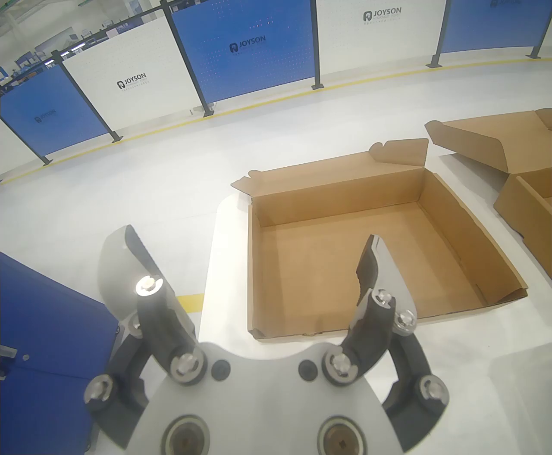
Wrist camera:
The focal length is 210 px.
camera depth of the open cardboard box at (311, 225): 394 millimeters.
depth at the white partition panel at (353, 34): 2193 millimeters.
